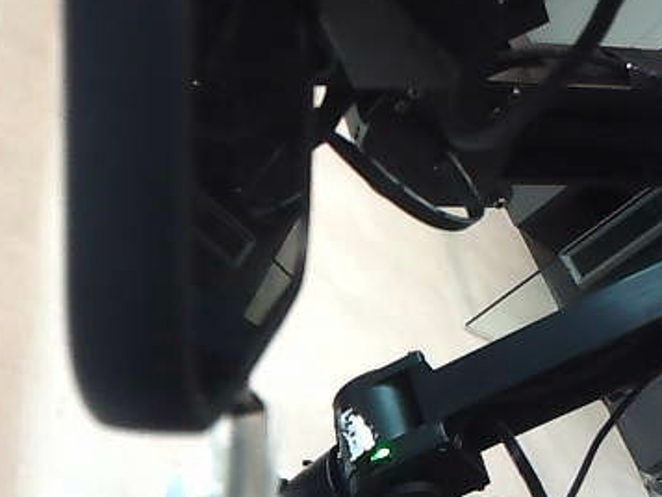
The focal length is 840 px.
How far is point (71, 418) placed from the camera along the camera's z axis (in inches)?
59.45

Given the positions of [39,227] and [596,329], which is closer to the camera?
[596,329]

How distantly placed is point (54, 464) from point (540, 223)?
2.878 m

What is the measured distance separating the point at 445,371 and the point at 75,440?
1166mm

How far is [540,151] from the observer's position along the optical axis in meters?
0.307

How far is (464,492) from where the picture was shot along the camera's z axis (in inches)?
18.76

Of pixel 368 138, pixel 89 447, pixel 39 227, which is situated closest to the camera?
pixel 368 138

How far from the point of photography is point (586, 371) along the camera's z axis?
0.441 m

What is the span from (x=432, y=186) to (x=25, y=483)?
1.264m

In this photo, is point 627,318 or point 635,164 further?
point 627,318

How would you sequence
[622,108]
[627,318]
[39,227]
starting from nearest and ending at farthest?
[622,108], [627,318], [39,227]

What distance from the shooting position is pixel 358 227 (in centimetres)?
279.0

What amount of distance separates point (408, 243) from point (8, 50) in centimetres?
153.1

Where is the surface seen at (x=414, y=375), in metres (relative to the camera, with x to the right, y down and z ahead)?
(0.047, 0.072, 0.484)

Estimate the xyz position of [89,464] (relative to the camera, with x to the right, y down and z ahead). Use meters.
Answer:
(-0.418, 0.374, 1.483)

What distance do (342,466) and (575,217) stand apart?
347.2 cm

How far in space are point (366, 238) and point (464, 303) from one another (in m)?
0.494

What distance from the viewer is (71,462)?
57.43 inches

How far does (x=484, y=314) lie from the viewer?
10.096 feet

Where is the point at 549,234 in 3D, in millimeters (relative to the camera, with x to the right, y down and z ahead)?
(993, -65, 3845)

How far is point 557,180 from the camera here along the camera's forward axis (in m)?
0.317

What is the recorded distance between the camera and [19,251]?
1653 mm
